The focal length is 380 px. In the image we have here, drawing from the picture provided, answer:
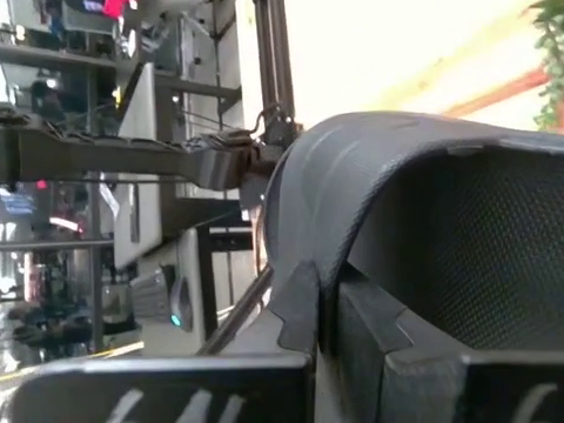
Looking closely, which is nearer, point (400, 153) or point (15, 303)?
point (400, 153)

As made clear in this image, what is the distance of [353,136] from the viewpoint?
113mm

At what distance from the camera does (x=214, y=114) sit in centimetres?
332.6

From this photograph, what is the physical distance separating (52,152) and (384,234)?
0.439 meters

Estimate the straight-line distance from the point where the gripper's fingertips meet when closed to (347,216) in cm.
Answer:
2.7

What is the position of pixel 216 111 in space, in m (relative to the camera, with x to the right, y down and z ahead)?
(-0.562, -0.870, 3.319)

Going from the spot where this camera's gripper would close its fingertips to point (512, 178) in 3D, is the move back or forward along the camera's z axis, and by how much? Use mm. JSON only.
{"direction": "forward", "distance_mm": 23}

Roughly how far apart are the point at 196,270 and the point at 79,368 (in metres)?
0.961

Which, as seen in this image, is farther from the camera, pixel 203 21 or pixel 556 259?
pixel 203 21

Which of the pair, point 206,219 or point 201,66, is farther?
point 201,66

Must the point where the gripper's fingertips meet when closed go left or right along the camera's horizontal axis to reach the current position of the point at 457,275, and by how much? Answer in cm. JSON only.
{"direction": "right", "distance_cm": 5.5}

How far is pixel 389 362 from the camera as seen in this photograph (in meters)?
0.057

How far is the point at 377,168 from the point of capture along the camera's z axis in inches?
3.33

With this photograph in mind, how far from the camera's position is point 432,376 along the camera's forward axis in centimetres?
4.3

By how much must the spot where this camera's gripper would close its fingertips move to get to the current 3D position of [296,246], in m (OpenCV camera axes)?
(-0.009, -0.007, 0.015)

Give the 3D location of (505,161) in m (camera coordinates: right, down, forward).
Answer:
(0.079, -0.018, 0.132)

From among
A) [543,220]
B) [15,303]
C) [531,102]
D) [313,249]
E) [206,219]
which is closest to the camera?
[313,249]

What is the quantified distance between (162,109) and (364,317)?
1.043 meters

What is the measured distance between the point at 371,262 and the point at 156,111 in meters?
0.969

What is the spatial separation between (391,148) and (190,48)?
3.993 metres

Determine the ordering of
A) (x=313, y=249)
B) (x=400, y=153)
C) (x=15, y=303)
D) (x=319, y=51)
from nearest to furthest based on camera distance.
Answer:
(x=400, y=153)
(x=313, y=249)
(x=319, y=51)
(x=15, y=303)

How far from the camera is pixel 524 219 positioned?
133 mm

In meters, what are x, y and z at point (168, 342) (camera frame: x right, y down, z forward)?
(-0.337, 0.390, 1.139)

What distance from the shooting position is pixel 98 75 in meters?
3.794

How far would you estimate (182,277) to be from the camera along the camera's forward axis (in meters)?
1.000

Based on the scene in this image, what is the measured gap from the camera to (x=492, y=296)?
141 millimetres

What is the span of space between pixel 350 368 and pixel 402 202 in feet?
0.286
